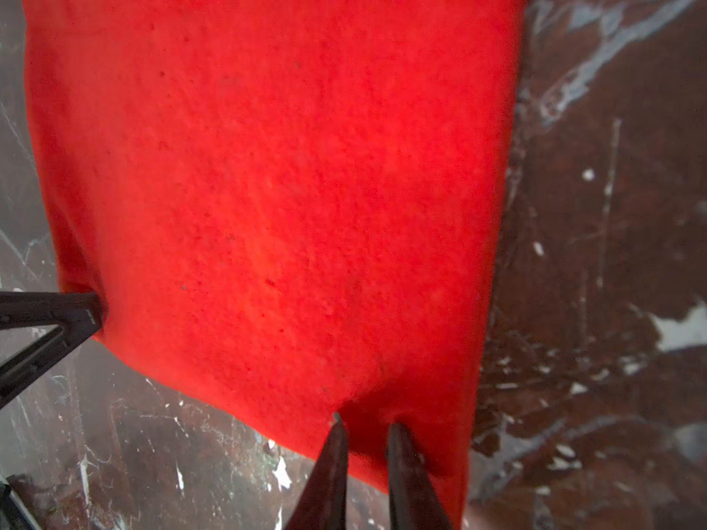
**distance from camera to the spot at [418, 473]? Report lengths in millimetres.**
70 millimetres.

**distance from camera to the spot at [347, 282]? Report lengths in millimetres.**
95 millimetres.

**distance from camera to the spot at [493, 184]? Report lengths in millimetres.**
74 millimetres.

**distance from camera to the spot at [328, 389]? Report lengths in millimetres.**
105 millimetres.

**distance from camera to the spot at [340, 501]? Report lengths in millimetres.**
72 millimetres.

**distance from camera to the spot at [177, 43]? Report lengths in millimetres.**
114 millimetres.

